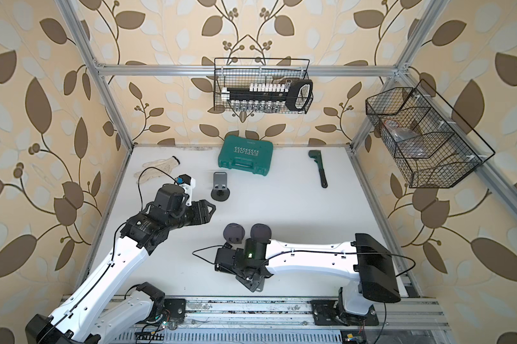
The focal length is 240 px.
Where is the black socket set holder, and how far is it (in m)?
(266, 97), 0.860 m
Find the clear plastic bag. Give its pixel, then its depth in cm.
(409, 144), 71.5 cm
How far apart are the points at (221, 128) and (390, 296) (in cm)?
92.9
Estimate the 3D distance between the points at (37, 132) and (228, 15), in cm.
70.0
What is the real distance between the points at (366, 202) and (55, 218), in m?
1.183
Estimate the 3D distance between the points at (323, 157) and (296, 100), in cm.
43.4
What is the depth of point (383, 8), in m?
0.782
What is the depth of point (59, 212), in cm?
75.4
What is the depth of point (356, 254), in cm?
44.2
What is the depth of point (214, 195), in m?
1.043
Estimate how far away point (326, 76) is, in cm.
97.3
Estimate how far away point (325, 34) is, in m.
0.839
